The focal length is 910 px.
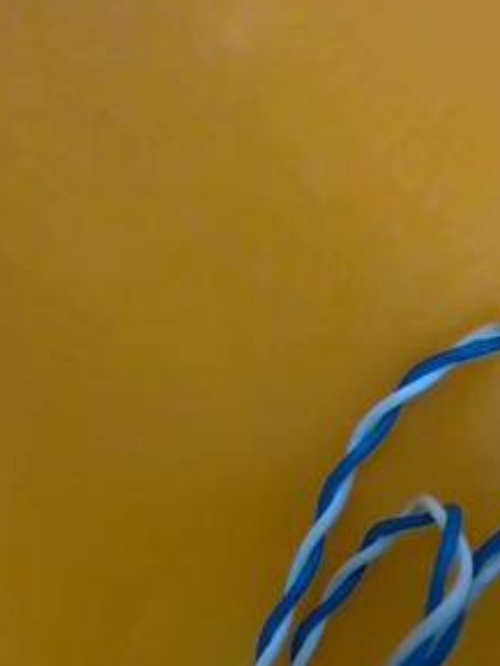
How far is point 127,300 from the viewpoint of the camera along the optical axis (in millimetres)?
80

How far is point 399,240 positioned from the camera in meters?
0.08

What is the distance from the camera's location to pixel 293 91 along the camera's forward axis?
0.246 feet

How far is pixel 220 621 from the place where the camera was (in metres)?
0.09

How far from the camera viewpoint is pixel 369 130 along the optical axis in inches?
2.95

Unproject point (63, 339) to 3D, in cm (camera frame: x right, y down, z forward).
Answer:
(-1.6, 0.1, 8.1)

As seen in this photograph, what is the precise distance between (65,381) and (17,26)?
1.12 inches

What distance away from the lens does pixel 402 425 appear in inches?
3.14

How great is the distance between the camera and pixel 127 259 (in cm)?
7.9

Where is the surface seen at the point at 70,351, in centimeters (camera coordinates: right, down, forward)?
(-1.5, 0.2, 8.1)

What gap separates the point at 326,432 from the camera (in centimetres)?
8.1

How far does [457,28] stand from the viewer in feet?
0.24

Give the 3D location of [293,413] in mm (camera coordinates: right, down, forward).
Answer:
(4, 7, 81)

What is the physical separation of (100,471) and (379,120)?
0.04 m

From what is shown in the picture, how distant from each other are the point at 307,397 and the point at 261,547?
15mm

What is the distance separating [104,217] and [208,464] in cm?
2.3

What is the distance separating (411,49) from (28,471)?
0.05 m
